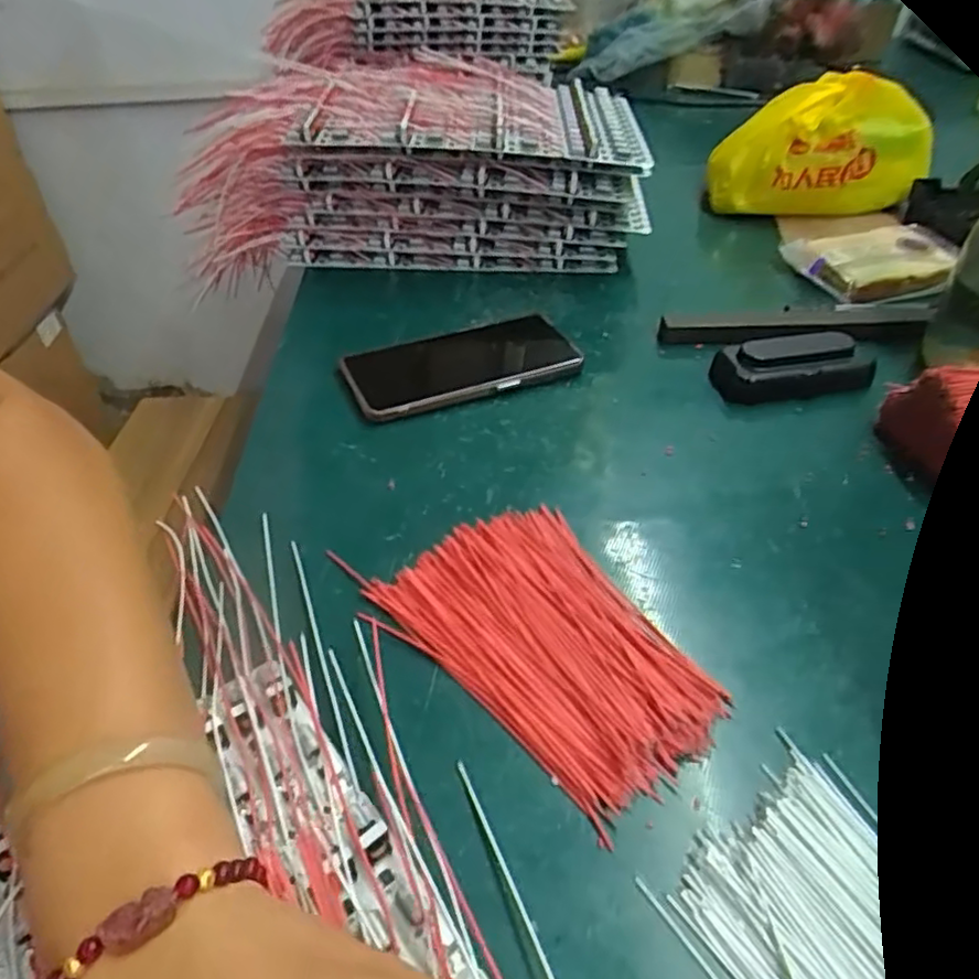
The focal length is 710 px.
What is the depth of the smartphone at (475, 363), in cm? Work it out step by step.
Edges: (351, 395), (572, 344)
Physical size across the line of sight ≈ 16.4 cm
Apparent size = √((572 - 351)² + (395 - 344)²) = 227 px
Distance from the camera = focal length × physical size / apparent size = 710 × 16.4 / 227 = 51.3 cm
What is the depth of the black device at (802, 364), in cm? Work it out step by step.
Edges: (708, 378), (873, 359)
Physical size across the line of sight ≈ 11.7 cm
Apparent size = √((873 - 708)² + (378 - 359)²) = 166 px
Distance from the camera = focal length × physical size / apparent size = 710 × 11.7 / 166 = 50.0 cm
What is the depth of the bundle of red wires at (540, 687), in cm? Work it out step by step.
Edges: (327, 553), (610, 846)
Physical size across the line of sight ≈ 19.1 cm
Apparent size = √((610 - 327)² + (846 - 553)²) = 407 px
Distance from the camera = focal length × physical size / apparent size = 710 × 19.1 / 407 = 33.3 cm
